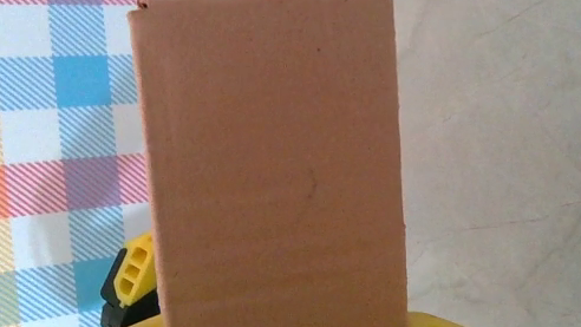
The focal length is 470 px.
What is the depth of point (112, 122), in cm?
80.2
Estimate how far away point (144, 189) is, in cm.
81.7
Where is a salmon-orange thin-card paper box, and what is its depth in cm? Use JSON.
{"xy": [271, 90], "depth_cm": 7.4}
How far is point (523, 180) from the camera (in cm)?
27.7
